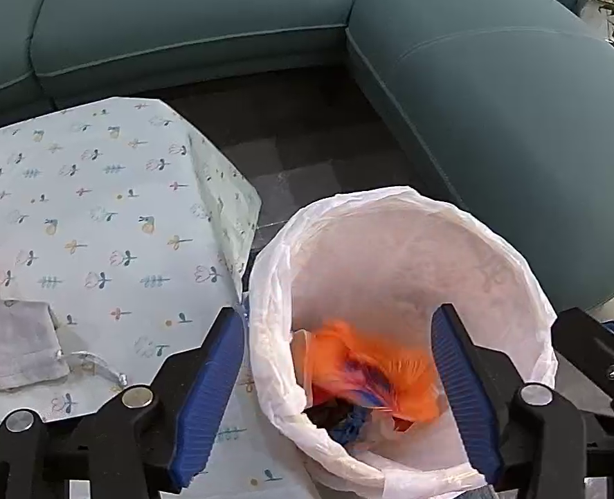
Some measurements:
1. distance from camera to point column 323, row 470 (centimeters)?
I'd estimate 27.9 centimeters.
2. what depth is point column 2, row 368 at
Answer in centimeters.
About 26.3 centimeters from the camera.
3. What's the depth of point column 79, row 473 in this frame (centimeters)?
The depth is 7.1 centimeters.
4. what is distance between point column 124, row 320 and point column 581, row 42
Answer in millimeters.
That's roughly 1016 millimeters.
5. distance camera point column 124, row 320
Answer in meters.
Approximately 0.317 meters.
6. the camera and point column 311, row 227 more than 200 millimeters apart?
yes
